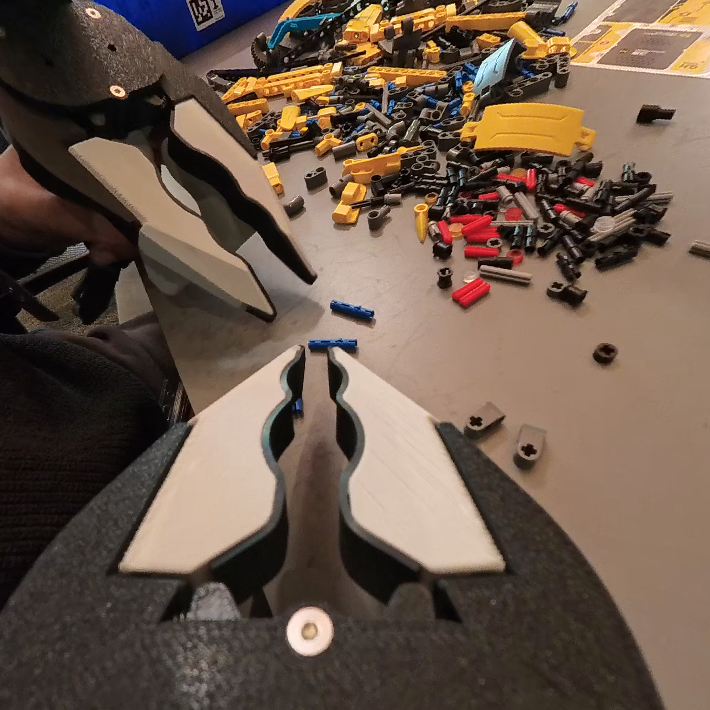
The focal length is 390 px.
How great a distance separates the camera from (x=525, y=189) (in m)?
0.230

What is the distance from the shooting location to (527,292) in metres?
0.192

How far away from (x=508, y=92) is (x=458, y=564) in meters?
0.313

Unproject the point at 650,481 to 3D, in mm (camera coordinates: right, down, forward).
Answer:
(98, 43, 136)

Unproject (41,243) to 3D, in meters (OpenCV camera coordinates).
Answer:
(-0.184, -0.064, 0.215)

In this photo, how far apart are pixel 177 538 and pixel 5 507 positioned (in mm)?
163

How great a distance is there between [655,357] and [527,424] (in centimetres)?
6.0

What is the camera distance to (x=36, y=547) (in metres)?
0.157

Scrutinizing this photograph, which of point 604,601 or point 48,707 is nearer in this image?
point 48,707

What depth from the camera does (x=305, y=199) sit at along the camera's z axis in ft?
0.882

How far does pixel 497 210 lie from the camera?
0.749ft

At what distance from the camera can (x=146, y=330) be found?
41.0 centimetres

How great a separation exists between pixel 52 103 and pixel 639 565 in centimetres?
26.5

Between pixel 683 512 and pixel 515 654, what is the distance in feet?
0.379

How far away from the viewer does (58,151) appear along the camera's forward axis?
14.9 cm

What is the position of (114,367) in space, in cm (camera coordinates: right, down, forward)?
(-20.0, 1.2, 30.0)

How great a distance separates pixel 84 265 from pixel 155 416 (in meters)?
0.228

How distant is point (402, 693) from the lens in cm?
4.4

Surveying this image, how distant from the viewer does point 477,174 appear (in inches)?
9.48
